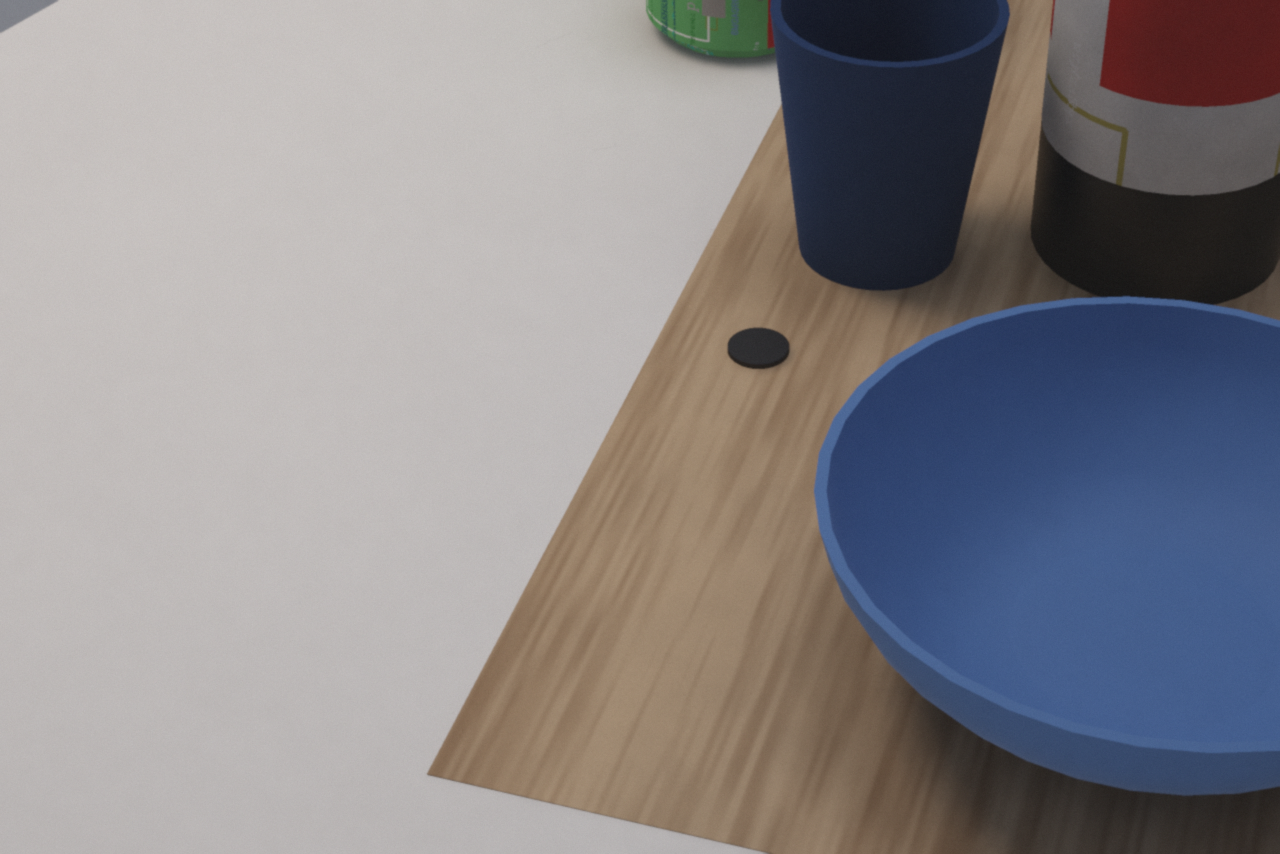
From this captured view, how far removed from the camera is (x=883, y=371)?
0.601 meters

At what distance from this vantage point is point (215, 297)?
717 millimetres

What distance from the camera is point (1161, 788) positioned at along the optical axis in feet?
1.687

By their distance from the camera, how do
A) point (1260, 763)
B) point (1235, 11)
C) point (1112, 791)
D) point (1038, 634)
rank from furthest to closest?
point (1235, 11), point (1038, 634), point (1112, 791), point (1260, 763)

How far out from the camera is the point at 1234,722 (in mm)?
563

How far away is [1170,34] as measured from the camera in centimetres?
64.8

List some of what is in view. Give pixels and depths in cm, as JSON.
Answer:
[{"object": "cup", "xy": [884, 129], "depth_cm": 66.9}]

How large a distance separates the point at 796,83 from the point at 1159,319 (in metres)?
0.127

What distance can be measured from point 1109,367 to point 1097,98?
89 millimetres

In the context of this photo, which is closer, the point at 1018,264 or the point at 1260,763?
the point at 1260,763

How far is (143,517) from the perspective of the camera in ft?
2.088

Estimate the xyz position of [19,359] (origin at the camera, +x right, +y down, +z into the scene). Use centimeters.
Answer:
(-18.2, -2.0, 69.4)

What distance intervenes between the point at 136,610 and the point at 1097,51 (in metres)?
0.305

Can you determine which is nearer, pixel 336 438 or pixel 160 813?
pixel 160 813

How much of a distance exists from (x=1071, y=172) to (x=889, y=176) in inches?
2.21

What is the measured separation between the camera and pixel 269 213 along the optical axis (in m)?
0.752

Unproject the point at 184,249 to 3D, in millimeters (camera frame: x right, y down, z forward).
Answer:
(-142, -55, 737)

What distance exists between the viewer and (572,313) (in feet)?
2.319
